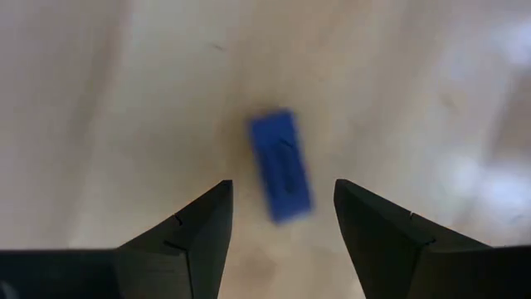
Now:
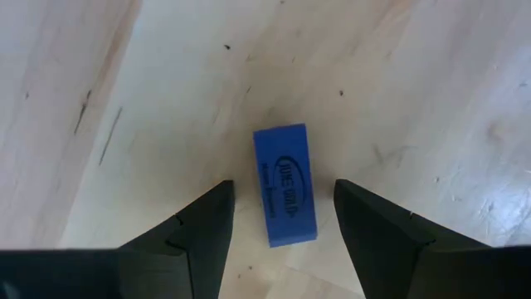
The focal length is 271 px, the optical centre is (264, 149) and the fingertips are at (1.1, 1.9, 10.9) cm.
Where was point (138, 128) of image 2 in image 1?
[138, 128]
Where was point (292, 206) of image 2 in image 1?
[290, 184]
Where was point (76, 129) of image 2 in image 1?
[76, 133]
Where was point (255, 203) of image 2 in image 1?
[255, 188]
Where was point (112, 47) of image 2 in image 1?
[105, 53]
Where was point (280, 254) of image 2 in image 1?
[284, 232]
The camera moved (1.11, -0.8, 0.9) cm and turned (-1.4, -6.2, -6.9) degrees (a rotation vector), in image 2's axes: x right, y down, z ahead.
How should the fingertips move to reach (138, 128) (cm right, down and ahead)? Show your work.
Same point in image 1: (138, 128)
Lens distortion: small
Corrected for the turn = (138, 128) rotated by (1.4, 6.2, 6.9) degrees = (175, 110)
Disparity in x = 175 − 138 = 37 px
Pixels from centre = 175 − 264 = -89 px
Depth = (focal length × move right − pixels from centre × move ahead) / disparity = (271 × 1.11 − (-89) × 0.9) / 37 = (300.81 − (-80.1)) / 37 = 380.91 / 37 = 10.3 cm
Right of the camera = (x − centre x) × depth / focal length = (138 − 264) × 10.3 / 271 = -4.8 cm
Down from the camera = (y − centre y) × depth / focal length = (128 − 149) × 10.3 / 271 = -0.8 cm
From the fingertips = (right, down, depth) − fingertips = (-4.8, -0.8, 10.3) − (1.1, 1.9, 10.9) = (-5.9, -2.7, -0.6) cm
If I closed now, would that point be between the fingertips? no
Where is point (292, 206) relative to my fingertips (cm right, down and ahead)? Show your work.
Same point in image 1: (290, 184)
Lens distortion: small
Corrected for the turn = (290, 184) rotated by (1.4, 6.2, 6.9) degrees = (316, 182)
Disparity in x = 316 − 292 = 24 px
Pixels from centre = 316 − 264 = 52 px
Depth = (focal length × move right − pixels from centre × move ahead) / disparity = (271 × 1.11 − 52 × 0.9) / 24 = (300.81 − 46.8) / 24 = 254.01 / 24 = 10.6 cm
Right of the camera = (x − centre x) × depth / focal length = (292 − 264) × 10.6 / 271 = 1.1 cm
Down from the camera = (y − centre y) × depth / focal length = (206 − 149) × 10.6 / 271 = 2.2 cm
From the fingertips = (right, down, depth) − fingertips = (1.1, 2.2, 10.6) − (1.1, 1.9, 10.9) = (0.0, 0.3, -0.3) cm
If I closed now, would that point be between the fingertips? yes
